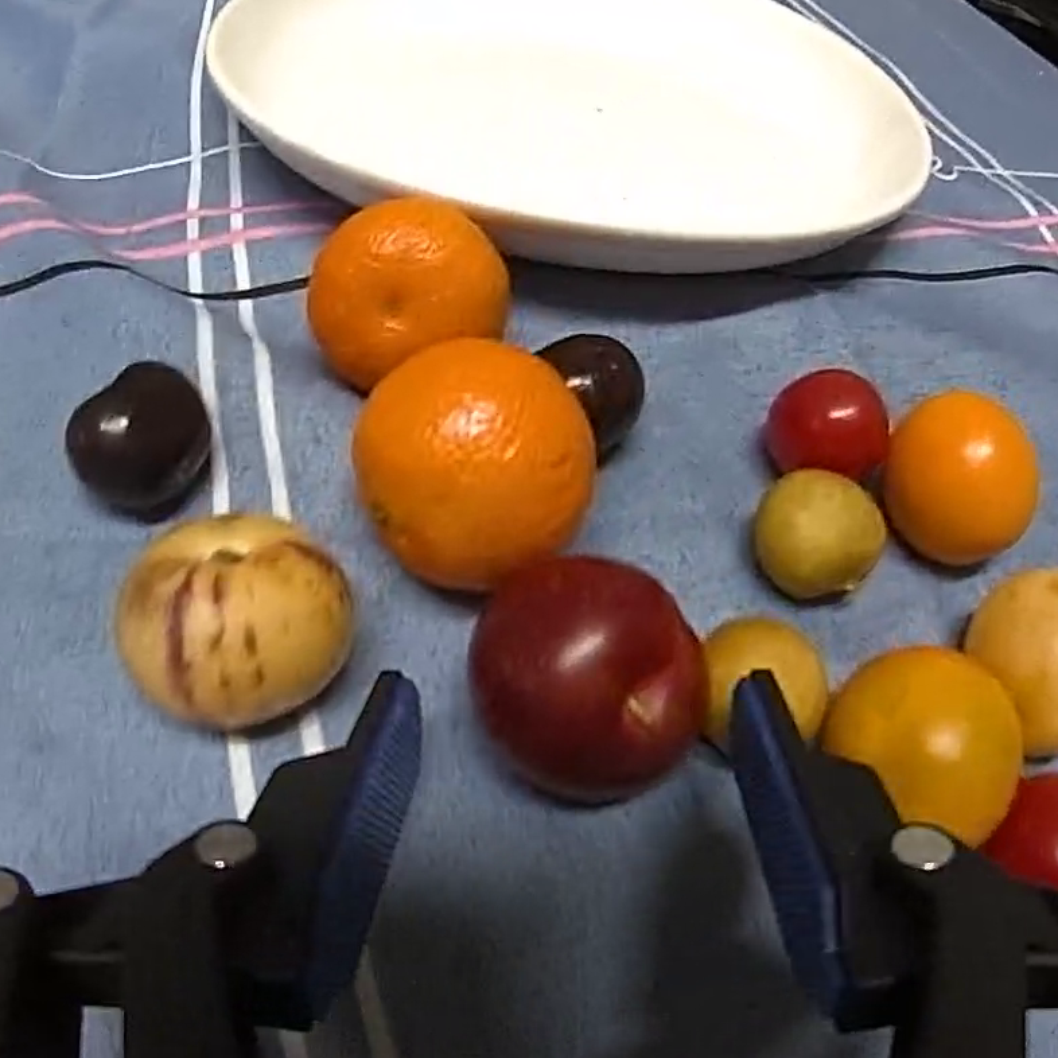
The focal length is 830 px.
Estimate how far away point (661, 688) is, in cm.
12.0
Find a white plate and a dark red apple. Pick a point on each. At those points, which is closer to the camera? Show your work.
White plate: pixel (623, 112), depth ~ 27.9 cm
Dark red apple: pixel (586, 665), depth ~ 11.7 cm
Comparison: 11.7 < 27.9
Answer: dark red apple
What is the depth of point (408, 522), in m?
0.137
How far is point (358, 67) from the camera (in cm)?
26.9
